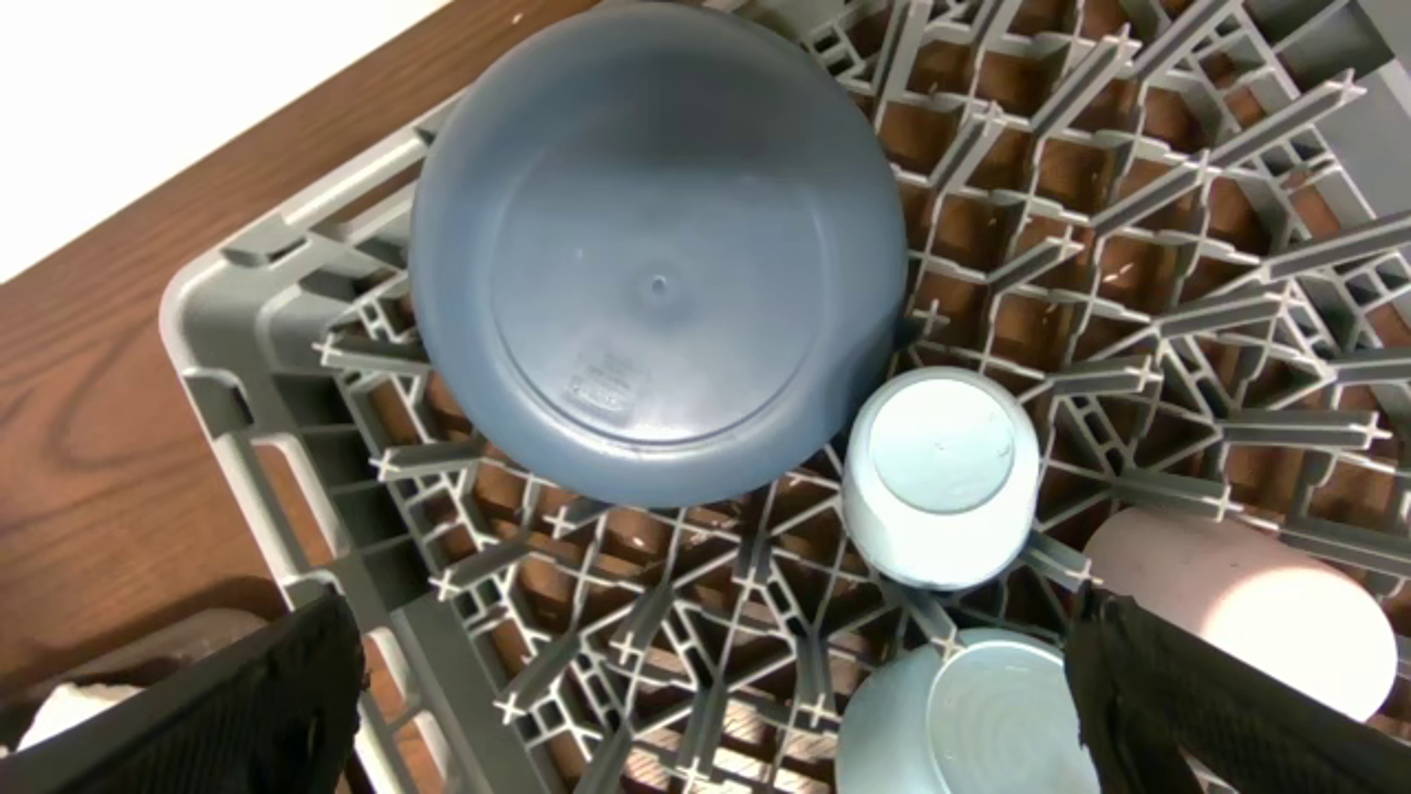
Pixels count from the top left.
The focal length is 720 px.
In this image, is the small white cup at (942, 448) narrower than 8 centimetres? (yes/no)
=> Yes.
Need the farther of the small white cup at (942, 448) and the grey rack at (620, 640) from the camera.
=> The grey rack.
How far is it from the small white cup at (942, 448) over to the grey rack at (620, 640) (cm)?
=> 17.2 centimetres.
